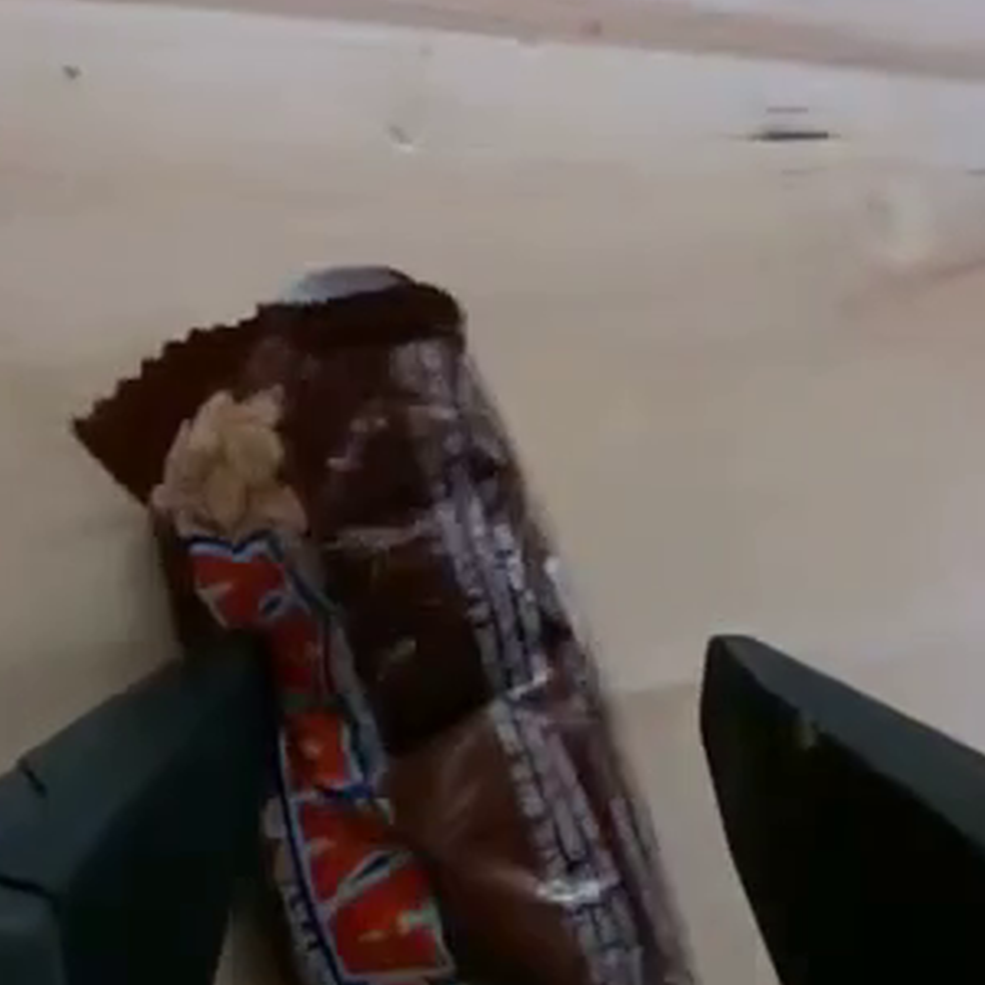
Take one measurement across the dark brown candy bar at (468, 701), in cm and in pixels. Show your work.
True span ≈ 3.0 cm
Opposite edges: (279, 774), (588, 655)
Span in pixels = √((588 − 279)² + (774 − 655)²) = 331 px
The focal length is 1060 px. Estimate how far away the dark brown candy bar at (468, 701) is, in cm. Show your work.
Depth = focal length × true span ÷ span in pixels = 1060 × 3.0 ÷ 331 = 9.6 cm
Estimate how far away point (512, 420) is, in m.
0.128
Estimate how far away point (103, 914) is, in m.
0.064
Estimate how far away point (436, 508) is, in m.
0.093
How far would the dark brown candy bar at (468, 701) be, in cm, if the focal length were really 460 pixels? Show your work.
Depth = focal length × true span ÷ span in pixels = 460 × 3.0 ÷ 331 = 4.2 cm
